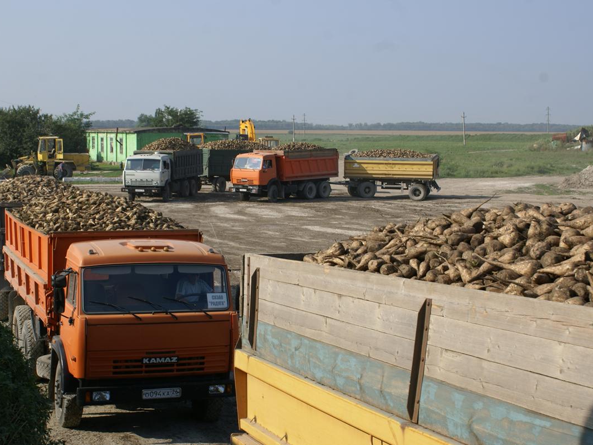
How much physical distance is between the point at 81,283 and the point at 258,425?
284 centimetres

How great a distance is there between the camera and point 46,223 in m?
9.88

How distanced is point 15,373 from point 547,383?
4.39 m

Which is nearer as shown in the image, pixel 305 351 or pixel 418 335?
pixel 418 335

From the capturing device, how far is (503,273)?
4.78m

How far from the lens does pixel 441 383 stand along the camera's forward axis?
402 cm

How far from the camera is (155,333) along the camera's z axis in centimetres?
765

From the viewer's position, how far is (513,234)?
17.4ft

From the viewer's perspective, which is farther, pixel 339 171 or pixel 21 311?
pixel 339 171

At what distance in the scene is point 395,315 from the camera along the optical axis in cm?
441

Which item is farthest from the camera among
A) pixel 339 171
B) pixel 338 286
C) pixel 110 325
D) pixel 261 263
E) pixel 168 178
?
pixel 339 171

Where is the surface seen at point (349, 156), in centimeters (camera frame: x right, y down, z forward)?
(267, -329, 3774)

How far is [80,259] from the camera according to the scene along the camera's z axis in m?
7.83

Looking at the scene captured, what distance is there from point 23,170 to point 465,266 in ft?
138

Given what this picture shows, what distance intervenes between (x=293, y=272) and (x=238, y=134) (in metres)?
46.3

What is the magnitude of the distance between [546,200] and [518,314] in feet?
117

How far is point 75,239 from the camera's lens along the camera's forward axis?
8910 millimetres

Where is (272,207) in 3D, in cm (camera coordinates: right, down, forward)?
(-106, -68, 3340)

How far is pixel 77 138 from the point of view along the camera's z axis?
6698cm

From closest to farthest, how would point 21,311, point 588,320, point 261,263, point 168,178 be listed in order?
point 588,320
point 261,263
point 21,311
point 168,178

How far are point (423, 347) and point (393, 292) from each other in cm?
42

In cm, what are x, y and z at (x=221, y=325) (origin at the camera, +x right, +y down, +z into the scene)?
(-79, 109, 792)

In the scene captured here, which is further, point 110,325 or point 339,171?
point 339,171
